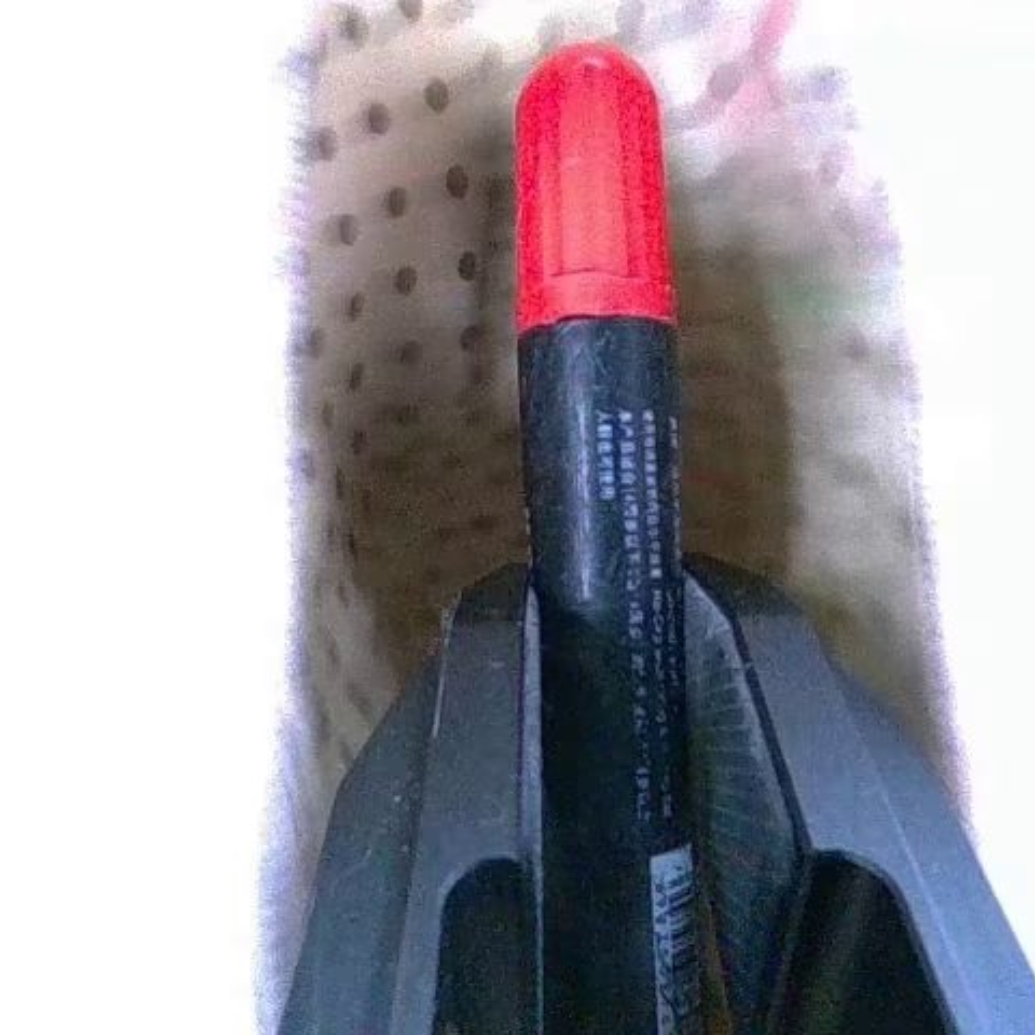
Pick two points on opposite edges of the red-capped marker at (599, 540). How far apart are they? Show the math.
True size: about 1.5 cm
Edges: (530, 543), (677, 537)
Size in the image = sqrt((677 - 530)^2 + (543 - 537)^2) = 147 px
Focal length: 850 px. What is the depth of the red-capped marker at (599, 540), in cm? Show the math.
Depth = focal length * true size / size in the image = 850 * 1.5 / 147 = 8.7 cm
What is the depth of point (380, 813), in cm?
6.3
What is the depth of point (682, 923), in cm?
8.4
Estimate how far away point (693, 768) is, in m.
0.09
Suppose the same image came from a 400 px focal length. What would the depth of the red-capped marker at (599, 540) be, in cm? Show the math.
Depth = focal length * true size / size in the image = 400 * 1.5 / 147 = 4.1 cm
